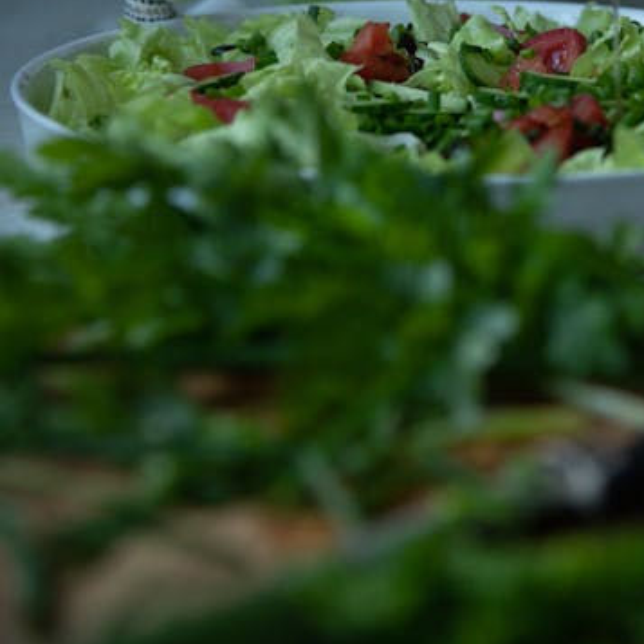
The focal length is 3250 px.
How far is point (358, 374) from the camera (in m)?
0.849
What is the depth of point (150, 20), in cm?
118.1
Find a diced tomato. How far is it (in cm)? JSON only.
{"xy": [563, 125], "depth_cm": 103.6}
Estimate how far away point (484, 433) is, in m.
0.856
